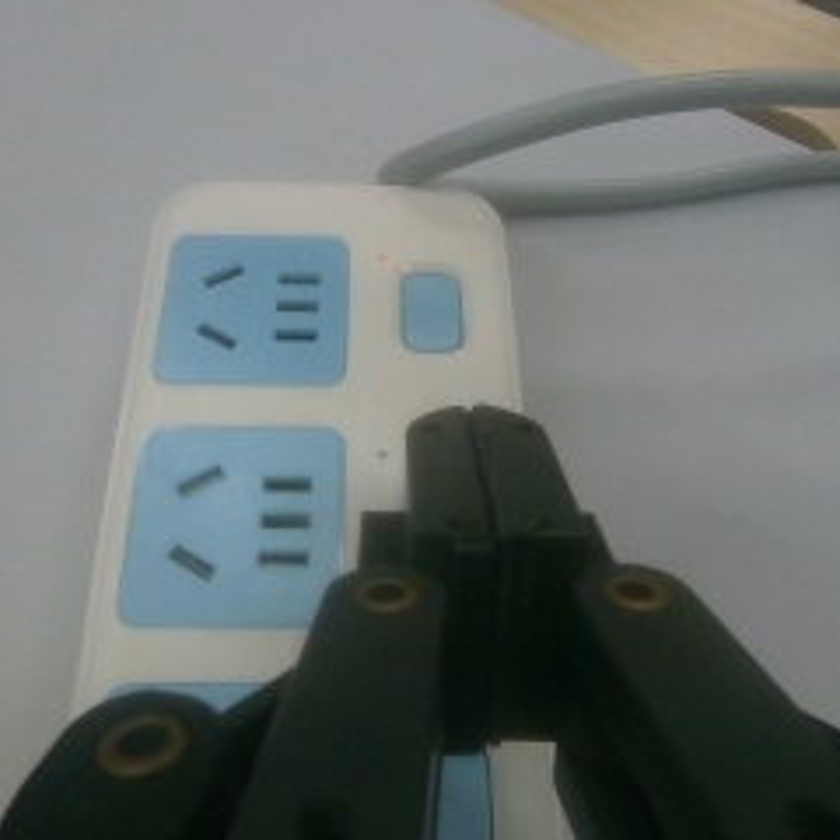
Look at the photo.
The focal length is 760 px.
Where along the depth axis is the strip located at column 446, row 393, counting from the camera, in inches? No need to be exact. 5 in
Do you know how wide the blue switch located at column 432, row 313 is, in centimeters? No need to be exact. 1 cm
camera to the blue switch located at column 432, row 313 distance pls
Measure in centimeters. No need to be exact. 14 cm
